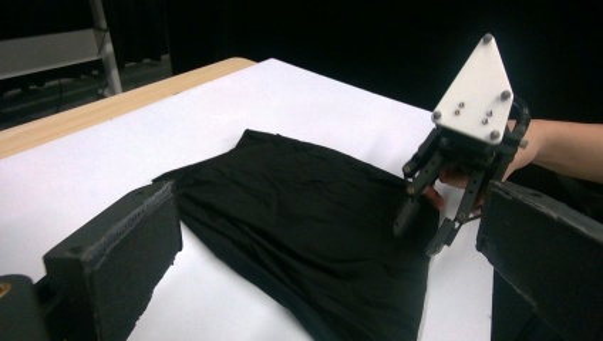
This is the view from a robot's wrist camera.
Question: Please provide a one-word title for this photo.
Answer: Manipulation

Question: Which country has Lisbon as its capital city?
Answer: Portugal

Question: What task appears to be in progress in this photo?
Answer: Handling or folding fabric

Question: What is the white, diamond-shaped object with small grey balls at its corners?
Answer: It appears to be a marker plate mounted on a hand-held gripping device.

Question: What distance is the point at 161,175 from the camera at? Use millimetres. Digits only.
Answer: 336

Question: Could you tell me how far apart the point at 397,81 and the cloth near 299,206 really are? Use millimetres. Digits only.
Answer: 806

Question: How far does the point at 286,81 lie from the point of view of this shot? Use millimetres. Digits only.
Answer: 612

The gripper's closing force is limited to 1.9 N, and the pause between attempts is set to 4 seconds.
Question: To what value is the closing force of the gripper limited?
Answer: 1.9 N

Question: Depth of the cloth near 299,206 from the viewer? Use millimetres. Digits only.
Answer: 325

